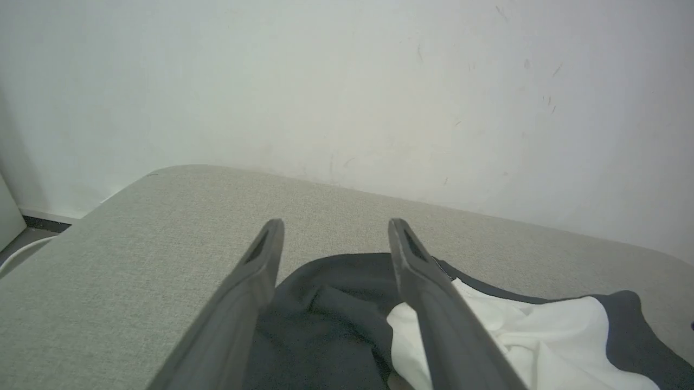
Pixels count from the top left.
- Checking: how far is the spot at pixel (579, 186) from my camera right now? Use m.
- 0.616 m
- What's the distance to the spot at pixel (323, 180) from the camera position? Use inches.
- 24.5 in
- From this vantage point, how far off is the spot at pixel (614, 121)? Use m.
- 0.535 m
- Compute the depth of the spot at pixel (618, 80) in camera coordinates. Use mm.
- 495 mm
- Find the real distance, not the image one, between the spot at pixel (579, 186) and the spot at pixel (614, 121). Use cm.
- 15.8 cm
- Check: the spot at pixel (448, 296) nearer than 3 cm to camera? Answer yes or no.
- no
